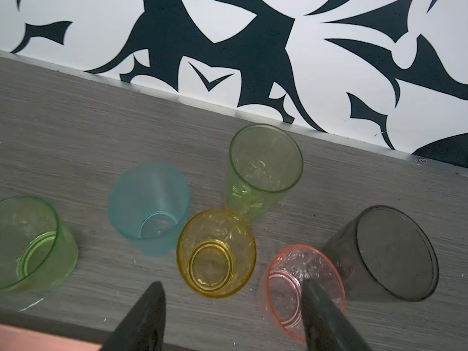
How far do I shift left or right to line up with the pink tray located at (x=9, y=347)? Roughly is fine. Left 236 mm
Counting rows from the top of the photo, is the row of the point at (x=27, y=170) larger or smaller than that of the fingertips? Smaller
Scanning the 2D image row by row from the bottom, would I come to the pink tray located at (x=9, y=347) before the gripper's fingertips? Yes
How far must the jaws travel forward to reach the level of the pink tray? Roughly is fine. 85 mm
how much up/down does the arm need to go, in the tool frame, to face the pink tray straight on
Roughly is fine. Down 204 mm
